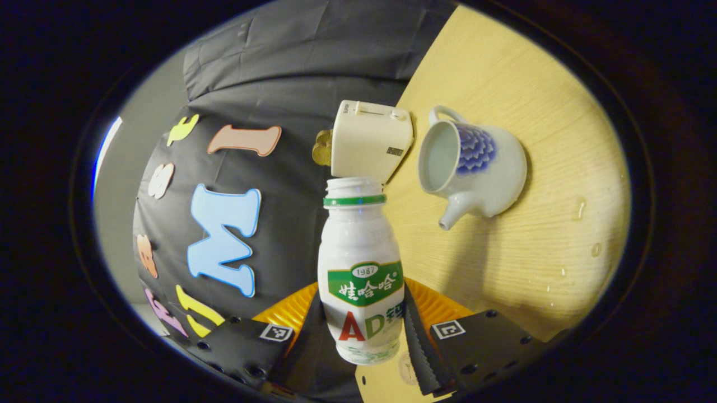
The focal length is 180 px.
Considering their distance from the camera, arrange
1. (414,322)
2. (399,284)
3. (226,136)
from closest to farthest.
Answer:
(414,322)
(399,284)
(226,136)

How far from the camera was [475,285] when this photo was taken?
14.6cm

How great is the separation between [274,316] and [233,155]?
2.121ft

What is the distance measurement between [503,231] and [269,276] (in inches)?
21.16

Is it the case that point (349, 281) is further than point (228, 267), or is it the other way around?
point (228, 267)

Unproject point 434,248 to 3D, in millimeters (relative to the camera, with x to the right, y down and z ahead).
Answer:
(118, 77, 250)

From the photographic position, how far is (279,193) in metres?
0.498

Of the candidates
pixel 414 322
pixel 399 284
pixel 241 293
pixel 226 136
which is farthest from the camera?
pixel 226 136

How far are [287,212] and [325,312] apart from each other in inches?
17.18

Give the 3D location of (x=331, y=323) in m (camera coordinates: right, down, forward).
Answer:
(-0.018, 0.089, 0.094)

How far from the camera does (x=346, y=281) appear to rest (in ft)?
0.289

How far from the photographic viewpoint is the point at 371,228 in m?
0.095

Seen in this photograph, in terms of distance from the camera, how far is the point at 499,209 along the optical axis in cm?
11.8

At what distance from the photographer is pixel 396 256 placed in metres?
0.101

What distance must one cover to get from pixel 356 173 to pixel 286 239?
28.4 cm

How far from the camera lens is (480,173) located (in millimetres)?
103

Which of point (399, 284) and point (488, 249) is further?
point (488, 249)

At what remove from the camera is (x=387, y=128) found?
1.002 feet

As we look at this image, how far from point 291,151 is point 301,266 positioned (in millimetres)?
403

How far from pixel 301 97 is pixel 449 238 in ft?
2.476

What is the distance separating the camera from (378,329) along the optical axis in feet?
0.288

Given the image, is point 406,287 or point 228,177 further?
point 228,177

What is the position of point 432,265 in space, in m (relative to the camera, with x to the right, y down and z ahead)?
(0.114, 0.105, 0.245)
